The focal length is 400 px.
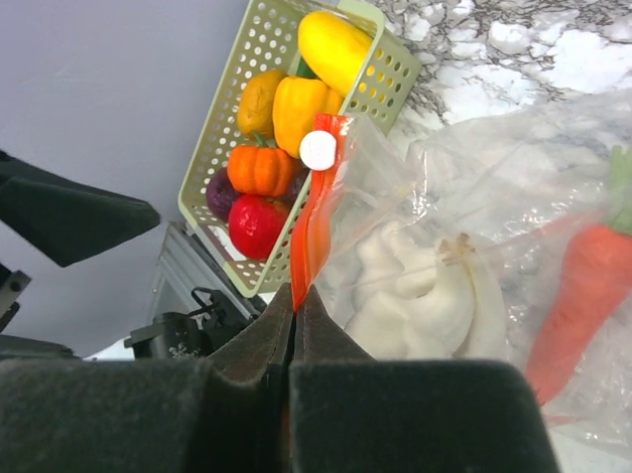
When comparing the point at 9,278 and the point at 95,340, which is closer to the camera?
the point at 9,278

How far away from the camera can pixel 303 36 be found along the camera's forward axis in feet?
1.222

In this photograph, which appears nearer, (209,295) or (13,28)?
(13,28)

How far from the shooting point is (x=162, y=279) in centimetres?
73.0

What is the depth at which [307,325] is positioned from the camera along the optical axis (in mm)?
98

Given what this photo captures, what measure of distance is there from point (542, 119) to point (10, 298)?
37.2 centimetres

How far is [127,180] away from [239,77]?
276mm

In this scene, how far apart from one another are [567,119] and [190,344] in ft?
1.394

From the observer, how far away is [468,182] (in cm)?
34.3

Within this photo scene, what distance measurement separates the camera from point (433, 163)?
365 mm

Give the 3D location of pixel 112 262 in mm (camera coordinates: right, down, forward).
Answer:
(-355, 45, 685)

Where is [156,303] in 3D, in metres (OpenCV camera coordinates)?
(-0.303, 0.127, 0.748)

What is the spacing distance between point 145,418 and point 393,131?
15.64 inches

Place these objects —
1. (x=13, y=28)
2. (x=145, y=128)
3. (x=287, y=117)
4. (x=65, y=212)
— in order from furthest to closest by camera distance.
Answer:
(x=145, y=128), (x=13, y=28), (x=287, y=117), (x=65, y=212)

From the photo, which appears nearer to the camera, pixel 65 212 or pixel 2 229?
pixel 65 212

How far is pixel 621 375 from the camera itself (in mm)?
261

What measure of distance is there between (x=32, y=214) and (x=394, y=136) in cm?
31.1

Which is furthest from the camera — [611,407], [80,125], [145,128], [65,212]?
[145,128]

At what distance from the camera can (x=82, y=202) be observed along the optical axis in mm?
196

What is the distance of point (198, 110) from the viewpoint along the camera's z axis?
64.2 centimetres

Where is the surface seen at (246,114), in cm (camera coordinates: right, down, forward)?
(-8.2, -14.4, 46.7)

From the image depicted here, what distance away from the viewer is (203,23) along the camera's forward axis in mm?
583

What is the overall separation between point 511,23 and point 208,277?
507 millimetres
